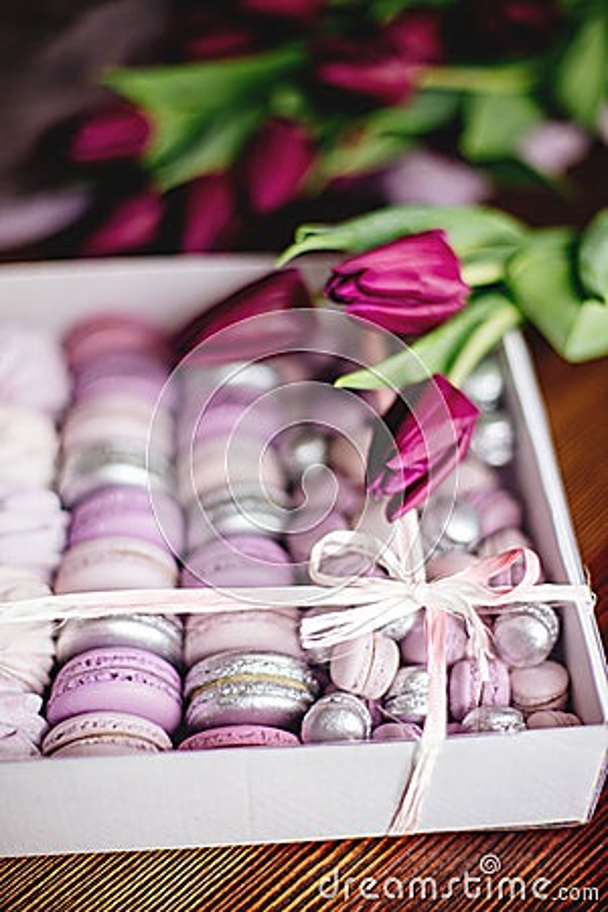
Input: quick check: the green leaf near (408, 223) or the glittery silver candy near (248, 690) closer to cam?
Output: the glittery silver candy
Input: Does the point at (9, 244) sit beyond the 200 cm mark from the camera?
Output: no
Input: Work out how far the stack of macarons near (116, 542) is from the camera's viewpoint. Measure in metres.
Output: 0.743 m
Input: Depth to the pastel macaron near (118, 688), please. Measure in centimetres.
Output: 69.6 cm
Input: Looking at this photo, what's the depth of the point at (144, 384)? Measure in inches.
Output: 32.2 in
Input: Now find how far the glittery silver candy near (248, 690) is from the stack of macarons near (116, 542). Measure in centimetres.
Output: 8.2 cm
